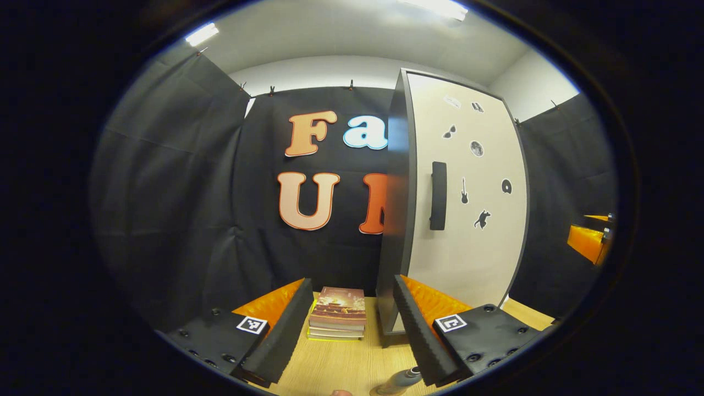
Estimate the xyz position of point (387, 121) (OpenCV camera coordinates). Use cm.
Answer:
(20.1, -49.2, 86.7)

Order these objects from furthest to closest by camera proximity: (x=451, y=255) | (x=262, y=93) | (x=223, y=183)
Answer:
1. (x=262, y=93)
2. (x=223, y=183)
3. (x=451, y=255)

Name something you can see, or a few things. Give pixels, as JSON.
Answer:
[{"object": "desk", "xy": [341, 368]}, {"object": "bottle", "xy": [401, 381]}]

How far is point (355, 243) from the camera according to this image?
2.582ft

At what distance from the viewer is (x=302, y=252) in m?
0.80

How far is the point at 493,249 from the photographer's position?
12.78 inches

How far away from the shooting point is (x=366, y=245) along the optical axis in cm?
78.3

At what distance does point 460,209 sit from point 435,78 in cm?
44.4

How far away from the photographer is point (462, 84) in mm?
354

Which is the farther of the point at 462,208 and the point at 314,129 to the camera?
the point at 314,129

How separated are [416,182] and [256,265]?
0.89 meters

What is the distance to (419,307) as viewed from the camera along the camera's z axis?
9.0 cm

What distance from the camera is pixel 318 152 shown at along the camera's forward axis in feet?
2.76

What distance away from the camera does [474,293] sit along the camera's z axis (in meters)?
0.32

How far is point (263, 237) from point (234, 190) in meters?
0.32

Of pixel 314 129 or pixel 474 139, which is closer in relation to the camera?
pixel 474 139

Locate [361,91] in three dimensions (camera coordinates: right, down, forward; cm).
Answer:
(6.2, -76.3, 89.2)

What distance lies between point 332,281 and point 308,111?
1.06 meters
